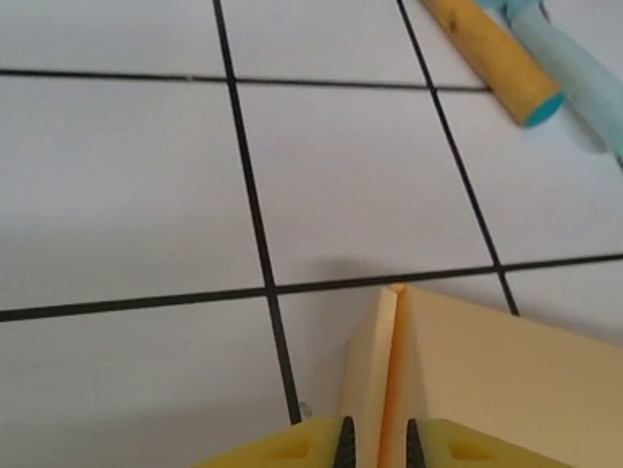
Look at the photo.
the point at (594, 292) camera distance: 27.5 cm
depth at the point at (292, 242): 24.8 cm
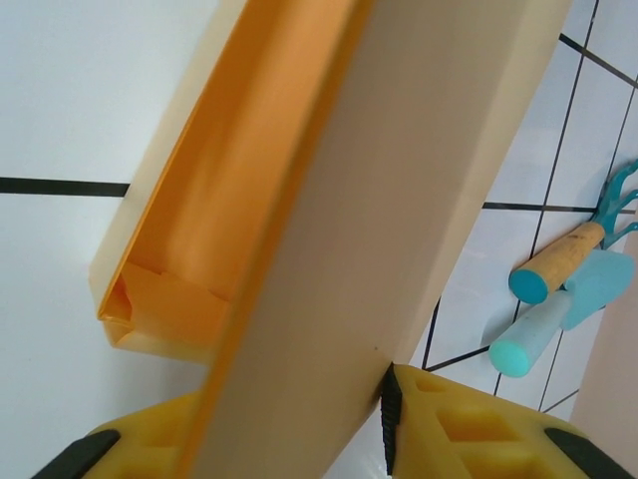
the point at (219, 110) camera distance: 12.1 cm
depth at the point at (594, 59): 25.6 cm
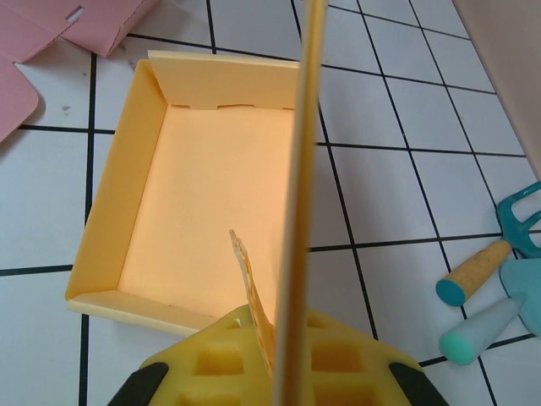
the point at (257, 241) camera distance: 19.9 cm
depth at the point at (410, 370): 5.9 cm
